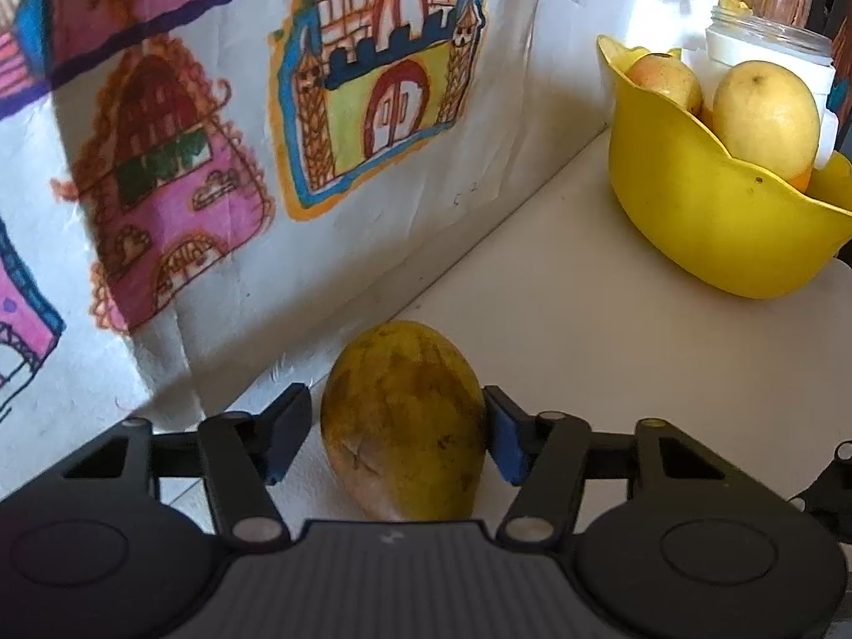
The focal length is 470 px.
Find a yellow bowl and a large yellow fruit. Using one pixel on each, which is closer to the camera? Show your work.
Yellow bowl: pixel (713, 212), depth ≈ 18.8 cm
Large yellow fruit: pixel (404, 406), depth ≈ 11.4 cm
Depths: 11.4 < 18.8
Closer to the camera: large yellow fruit
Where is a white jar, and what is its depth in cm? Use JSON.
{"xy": [737, 37], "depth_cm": 15.8}
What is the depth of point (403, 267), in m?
0.18
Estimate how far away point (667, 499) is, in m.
0.06
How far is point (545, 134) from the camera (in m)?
0.25
